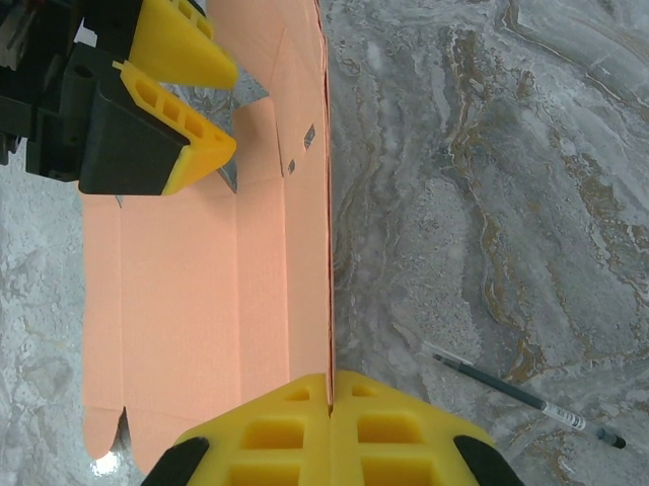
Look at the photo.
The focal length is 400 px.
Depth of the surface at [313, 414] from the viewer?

71 millimeters

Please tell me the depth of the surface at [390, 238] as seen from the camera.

314 millimeters

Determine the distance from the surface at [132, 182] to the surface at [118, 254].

124 millimeters

